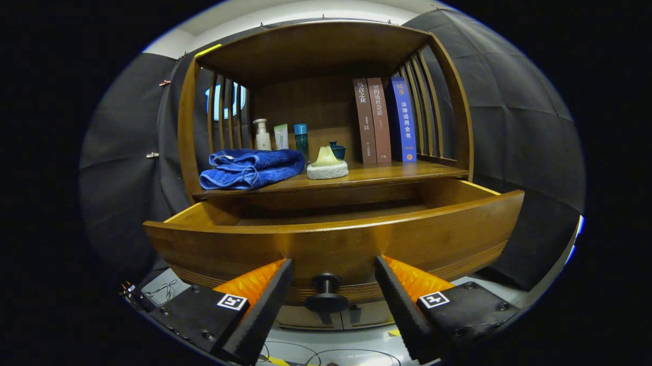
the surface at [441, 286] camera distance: 69 mm.
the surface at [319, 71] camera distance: 482 mm.
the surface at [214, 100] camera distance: 342 mm.
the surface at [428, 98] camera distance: 349 mm.
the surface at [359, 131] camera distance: 416 mm.
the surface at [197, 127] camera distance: 853 mm.
